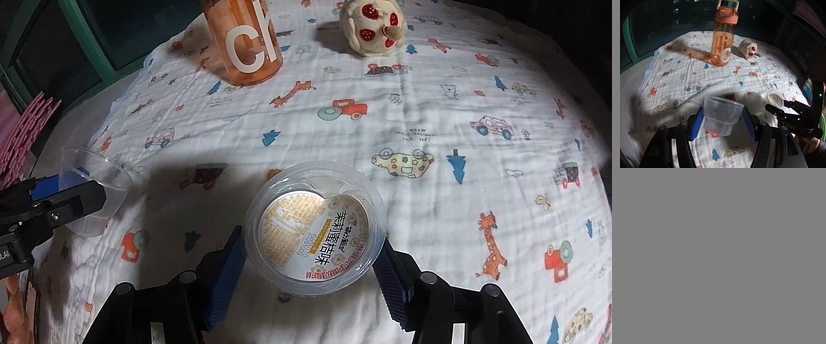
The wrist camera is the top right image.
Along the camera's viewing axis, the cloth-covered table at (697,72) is twenty-six centimetres out.
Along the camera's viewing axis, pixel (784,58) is fifty-one centimetres out.
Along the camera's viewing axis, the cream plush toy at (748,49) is thirty-one centimetres out.
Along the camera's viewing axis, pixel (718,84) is twenty-four centimetres out.
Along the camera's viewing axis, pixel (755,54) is thirty-two centimetres out.
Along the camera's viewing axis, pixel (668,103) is eighteen centimetres out.
